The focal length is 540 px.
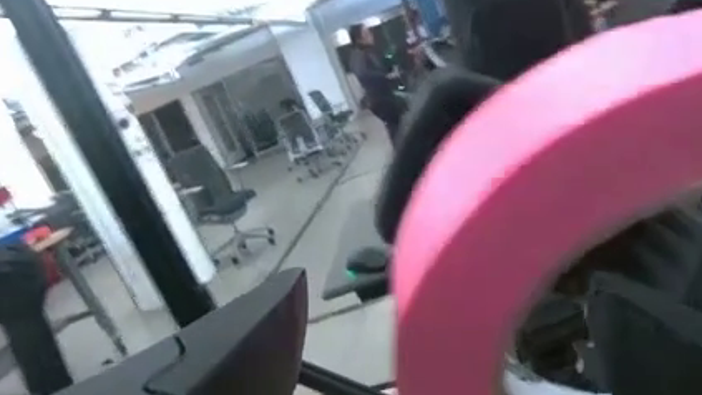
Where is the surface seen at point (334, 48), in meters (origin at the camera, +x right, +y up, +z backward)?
(-0.145, 1.404, -5.123)

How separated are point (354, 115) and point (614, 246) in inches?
207.01

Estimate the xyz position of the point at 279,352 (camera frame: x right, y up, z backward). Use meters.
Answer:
(-0.011, -0.025, -0.089)

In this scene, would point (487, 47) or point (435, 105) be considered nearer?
point (435, 105)

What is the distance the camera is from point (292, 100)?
17.343 feet

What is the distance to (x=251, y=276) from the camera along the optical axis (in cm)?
411.0

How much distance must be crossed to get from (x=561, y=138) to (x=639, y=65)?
0.016m

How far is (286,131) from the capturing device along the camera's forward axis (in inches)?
210.02

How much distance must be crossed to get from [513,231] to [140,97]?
207.21 inches

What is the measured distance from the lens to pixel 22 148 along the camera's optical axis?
4.457m

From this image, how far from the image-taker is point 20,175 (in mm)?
4436

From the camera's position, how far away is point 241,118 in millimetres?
5253

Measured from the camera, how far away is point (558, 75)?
0.276 feet

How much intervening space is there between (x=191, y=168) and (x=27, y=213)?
1.255 meters

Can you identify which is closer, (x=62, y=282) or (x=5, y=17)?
(x=5, y=17)

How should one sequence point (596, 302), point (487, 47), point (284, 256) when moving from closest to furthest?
1. point (596, 302)
2. point (487, 47)
3. point (284, 256)

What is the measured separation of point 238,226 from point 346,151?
1298 mm

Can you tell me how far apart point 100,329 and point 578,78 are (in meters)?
4.569

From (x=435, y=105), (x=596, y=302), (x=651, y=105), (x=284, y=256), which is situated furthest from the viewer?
(x=284, y=256)

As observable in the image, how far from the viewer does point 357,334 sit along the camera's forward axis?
9.271ft

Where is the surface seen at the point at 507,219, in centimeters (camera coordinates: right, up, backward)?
(2.3, -0.3, -7.8)

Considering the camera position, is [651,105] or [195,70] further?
[195,70]

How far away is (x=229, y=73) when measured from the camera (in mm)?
5171
